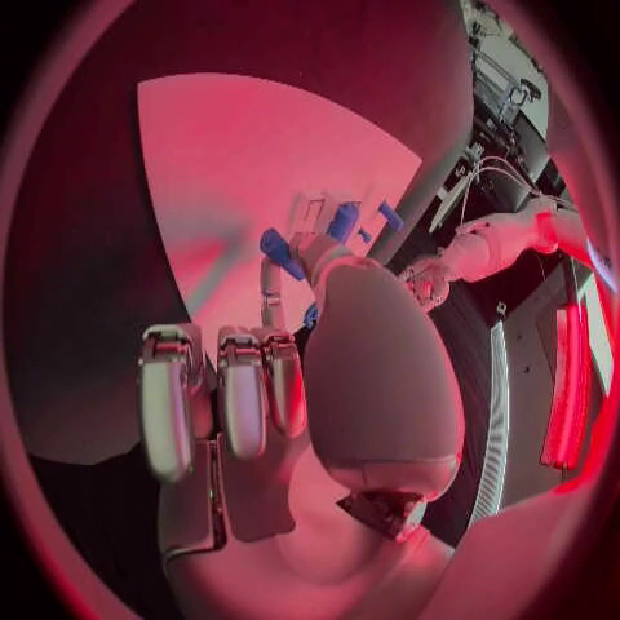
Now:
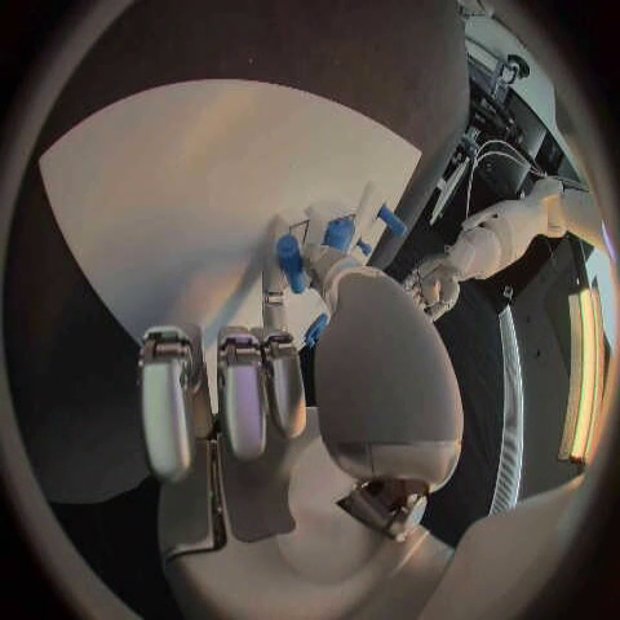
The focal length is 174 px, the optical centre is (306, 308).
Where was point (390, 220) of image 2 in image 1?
[391, 216]
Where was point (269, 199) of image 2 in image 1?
[296, 180]
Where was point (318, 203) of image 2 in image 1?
[330, 188]
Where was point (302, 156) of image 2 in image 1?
[324, 151]
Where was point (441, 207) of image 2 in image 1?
[440, 216]
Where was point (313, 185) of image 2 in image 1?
[329, 175]
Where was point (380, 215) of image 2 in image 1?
[381, 209]
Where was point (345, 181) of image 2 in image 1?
[354, 176]
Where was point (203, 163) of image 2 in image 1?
[255, 141]
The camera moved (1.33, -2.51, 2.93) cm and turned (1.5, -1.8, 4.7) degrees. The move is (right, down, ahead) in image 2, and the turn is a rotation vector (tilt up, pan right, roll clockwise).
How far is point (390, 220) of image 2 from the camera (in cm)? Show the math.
Match in image 1: (391, 216)
Lens distortion: too large to triangulate
Depth ≈ 21.3 cm
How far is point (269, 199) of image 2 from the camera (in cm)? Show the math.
Match in image 1: (296, 180)
Lens distortion: too large to triangulate
Depth ≈ 10.7 cm
